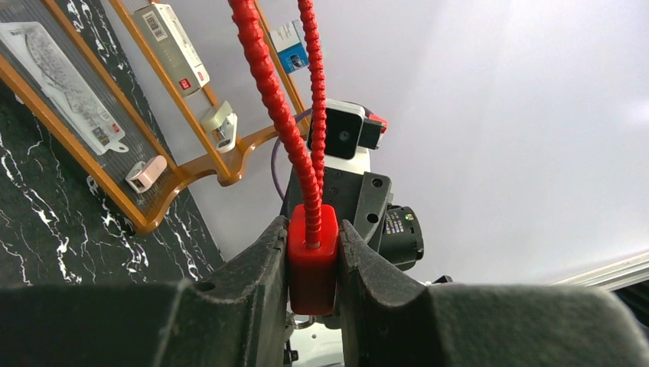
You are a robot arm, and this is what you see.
Guess how far the spot at pixel (367, 277) is from the lens.
8.3 centimeters
please estimate depth for the spot at pixel (146, 154)
56.2 centimeters
Seen from the camera, which is farther off, the spot at pixel (144, 305) or the spot at pixel (560, 219)?
The spot at pixel (560, 219)
Can you tell how far the spot at pixel (200, 255) is from the camera?
63.8 centimeters
Distance of the spot at pixel (451, 226) from the lens?
73.4 centimeters
Q: distance between the spot at pixel (560, 219) and the spot at pixel (367, 277)?
82.1 centimeters
From the camera, how far is the spot at pixel (432, 149)?
69.0 centimeters
